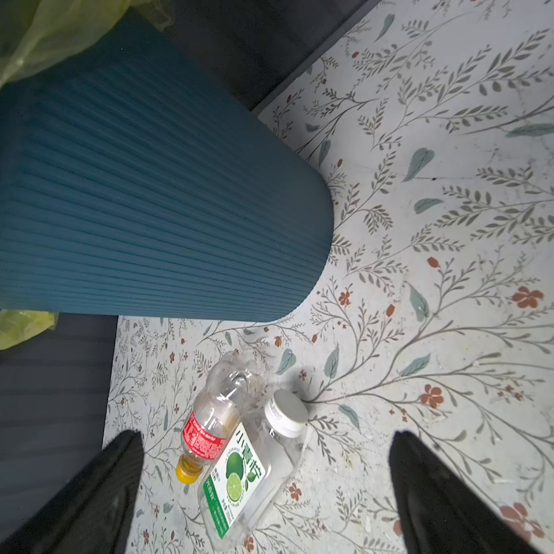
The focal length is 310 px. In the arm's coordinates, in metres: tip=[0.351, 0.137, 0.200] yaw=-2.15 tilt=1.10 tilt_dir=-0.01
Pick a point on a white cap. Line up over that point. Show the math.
White cap: at (284, 408)
Spot straight below the gripper: (459, 422)
Offset right in the picture ≈ -0.136 m
Offset up in the picture ≈ 0.008 m
Picture right, in the arm's axes = (cos(yaw), sin(yaw)) = (cos(-2.15), sin(-2.15)) = (-0.547, -0.837)
Picture up, in the arm's axes = (-sin(yaw), cos(yaw)) = (0.837, -0.547)
Move = offset right · picture right + offset up · picture up = -0.136 · (-0.547, -0.837) + 0.008 · (0.837, -0.547) = (0.081, 0.109) m
New position = tip + move = (0.351, 0.137) + (0.081, 0.109) = (0.432, 0.246) m
Length of the move = √(0.081² + 0.109²) = 0.136 m
Lined up before the move (within 0.02 m)? 0.136 ≥ 0.02, so no
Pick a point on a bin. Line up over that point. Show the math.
Bin: at (142, 204)
Spot straight below the gripper: (459, 422)
Offset right in the picture ≈ -0.096 m
Offset up in the picture ≈ 0.120 m
Picture right, in the arm's axes = (cos(yaw), sin(yaw)) = (cos(-2.15), sin(-2.15)) = (-0.547, -0.837)
Picture up, in the arm's axes = (-sin(yaw), cos(yaw)) = (0.837, -0.547)
Move = offset right · picture right + offset up · picture up = -0.096 · (-0.547, -0.837) + 0.120 · (0.837, -0.547) = (0.153, 0.015) m
New position = tip + move = (0.351, 0.137) + (0.153, 0.015) = (0.504, 0.152) m
Length of the move = √(0.153² + 0.015²) = 0.154 m
Lined up before the move (within 0.02 m)? 0.154 ≥ 0.02, so no
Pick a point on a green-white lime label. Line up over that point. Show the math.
Green-white lime label: at (237, 472)
Spot straight below the gripper: (459, 422)
Offset right in the picture ≈ -0.196 m
Offset up in the picture ≈ -0.047 m
Picture right, in the arm's axes = (cos(yaw), sin(yaw)) = (cos(-2.15), sin(-2.15)) = (-0.547, -0.837)
Picture up, in the arm's axes = (-sin(yaw), cos(yaw)) = (0.837, -0.547)
Move = offset right · picture right + offset up · picture up = -0.196 · (-0.547, -0.837) + (-0.047) · (0.837, -0.547) = (0.068, 0.190) m
New position = tip + move = (0.351, 0.137) + (0.068, 0.190) = (0.419, 0.327) m
Length of the move = √(0.068² + 0.190²) = 0.202 m
Lined up before the move (within 0.02 m)? 0.202 ≥ 0.02, so no
